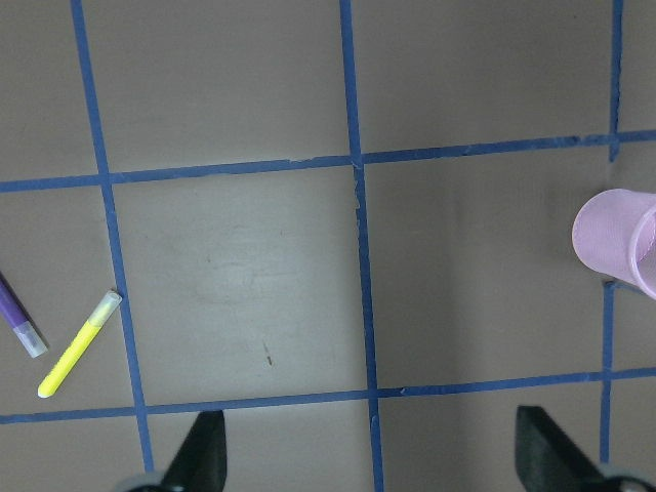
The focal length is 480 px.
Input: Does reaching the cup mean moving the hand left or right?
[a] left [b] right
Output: b
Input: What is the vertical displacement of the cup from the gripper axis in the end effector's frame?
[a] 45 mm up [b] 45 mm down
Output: a
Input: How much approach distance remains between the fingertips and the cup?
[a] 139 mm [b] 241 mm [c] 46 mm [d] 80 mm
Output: b
